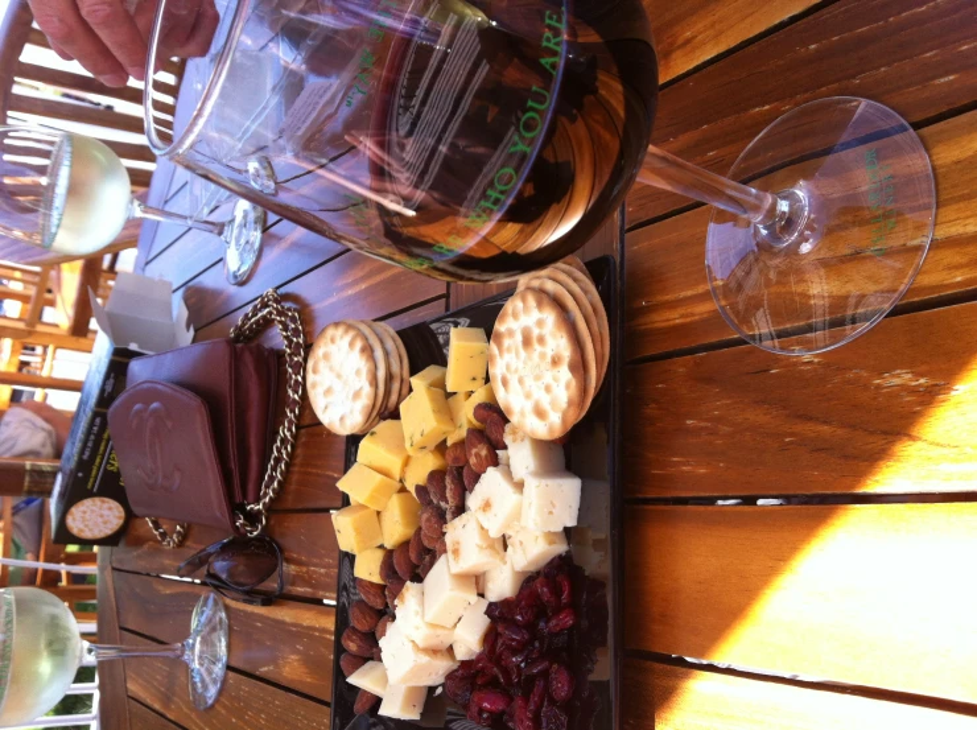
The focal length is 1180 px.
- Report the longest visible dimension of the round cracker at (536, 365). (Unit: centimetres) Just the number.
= 6.8
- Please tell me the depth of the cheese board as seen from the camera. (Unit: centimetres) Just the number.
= 53.3
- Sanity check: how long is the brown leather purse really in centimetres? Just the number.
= 17.0
